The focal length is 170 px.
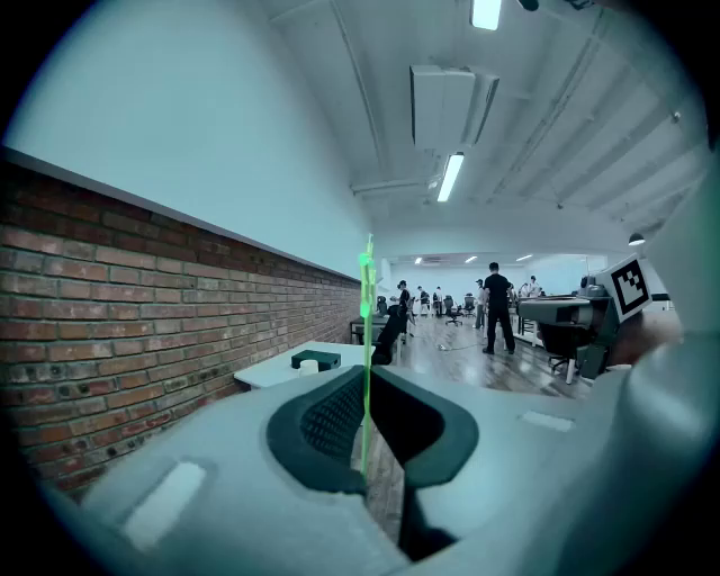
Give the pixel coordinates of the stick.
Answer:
(367, 336)

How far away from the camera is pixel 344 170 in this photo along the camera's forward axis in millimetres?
2061

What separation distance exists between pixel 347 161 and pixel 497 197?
3442mm

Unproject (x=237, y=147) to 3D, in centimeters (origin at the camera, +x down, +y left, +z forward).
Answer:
(-65.5, 58.7, 56.5)

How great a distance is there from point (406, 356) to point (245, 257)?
3.07 meters

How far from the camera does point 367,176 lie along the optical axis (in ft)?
8.38

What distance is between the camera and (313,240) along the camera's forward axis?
52.22 inches

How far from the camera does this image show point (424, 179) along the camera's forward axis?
7.037 feet

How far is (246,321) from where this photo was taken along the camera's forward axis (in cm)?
83.5

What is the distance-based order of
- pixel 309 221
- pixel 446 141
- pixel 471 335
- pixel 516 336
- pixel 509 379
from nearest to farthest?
pixel 309 221
pixel 446 141
pixel 509 379
pixel 516 336
pixel 471 335

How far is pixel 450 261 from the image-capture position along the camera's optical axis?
513.4cm

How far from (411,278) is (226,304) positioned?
5.11 m

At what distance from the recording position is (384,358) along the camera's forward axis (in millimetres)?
1972

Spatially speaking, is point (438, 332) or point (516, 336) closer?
point (516, 336)

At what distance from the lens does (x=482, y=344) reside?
321.7 cm

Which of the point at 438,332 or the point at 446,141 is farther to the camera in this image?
the point at 438,332

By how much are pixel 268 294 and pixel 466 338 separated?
450.6 centimetres

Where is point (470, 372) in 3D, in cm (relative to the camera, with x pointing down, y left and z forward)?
(128.3, -159.6, 208.1)
